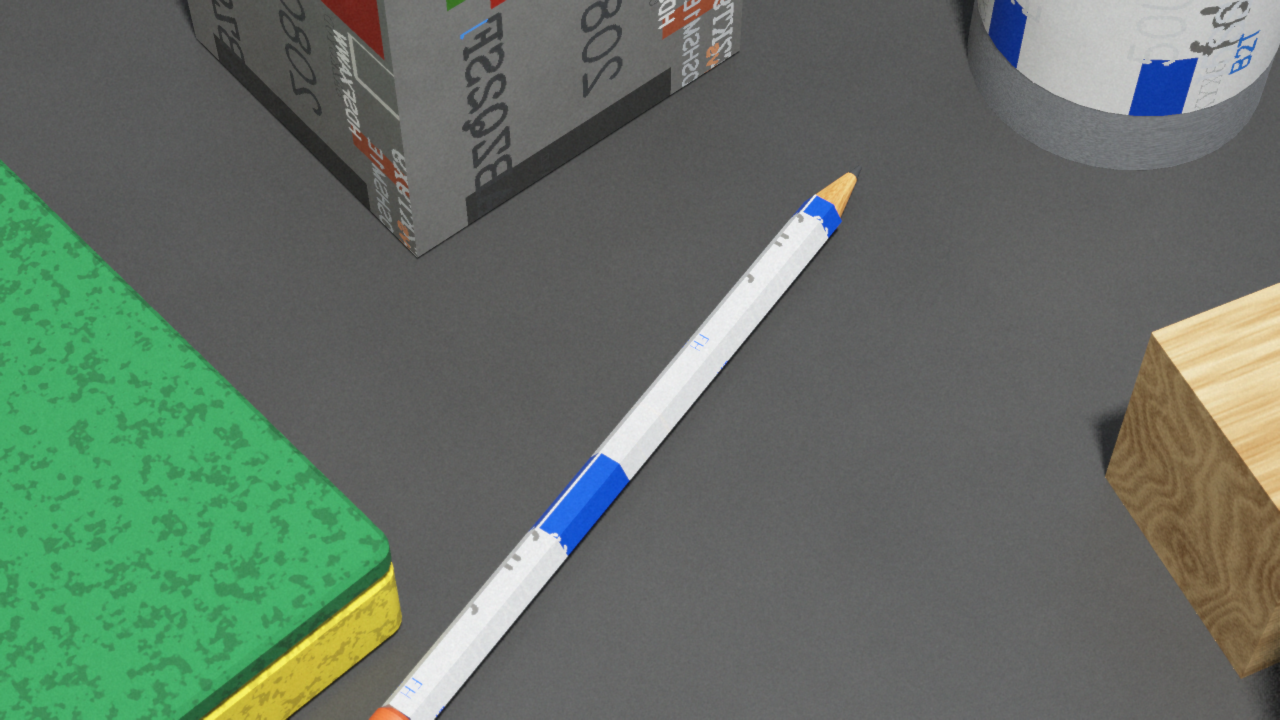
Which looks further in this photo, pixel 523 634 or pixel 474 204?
pixel 474 204

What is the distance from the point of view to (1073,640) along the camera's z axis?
352mm

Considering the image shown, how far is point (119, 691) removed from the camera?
319 mm

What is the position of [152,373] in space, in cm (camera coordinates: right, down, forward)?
(-7.7, 0.2, 35.1)

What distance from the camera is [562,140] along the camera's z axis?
0.40 m

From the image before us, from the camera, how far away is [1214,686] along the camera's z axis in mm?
347

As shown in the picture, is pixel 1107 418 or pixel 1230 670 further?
pixel 1107 418

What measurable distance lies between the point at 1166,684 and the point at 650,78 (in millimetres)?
144

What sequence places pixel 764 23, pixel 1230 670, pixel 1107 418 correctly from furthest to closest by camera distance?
pixel 764 23, pixel 1107 418, pixel 1230 670

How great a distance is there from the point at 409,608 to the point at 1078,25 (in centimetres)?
15.1

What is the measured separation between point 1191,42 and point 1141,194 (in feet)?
0.11

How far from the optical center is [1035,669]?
349mm

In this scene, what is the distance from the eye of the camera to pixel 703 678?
1.141 ft

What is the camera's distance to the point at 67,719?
0.32 metres

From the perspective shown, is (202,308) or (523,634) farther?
(202,308)

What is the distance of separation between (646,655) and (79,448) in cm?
9.4

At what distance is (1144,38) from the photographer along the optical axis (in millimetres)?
380

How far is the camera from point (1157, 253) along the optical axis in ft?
1.30

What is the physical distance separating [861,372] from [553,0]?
8.2 cm

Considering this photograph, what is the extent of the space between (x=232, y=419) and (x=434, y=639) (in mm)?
47

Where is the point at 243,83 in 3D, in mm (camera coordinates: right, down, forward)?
(-74, -52, 418)

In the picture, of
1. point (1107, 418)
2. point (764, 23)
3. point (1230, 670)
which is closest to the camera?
point (1230, 670)

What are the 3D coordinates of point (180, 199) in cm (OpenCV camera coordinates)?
(-8.3, -2.9, 40.3)
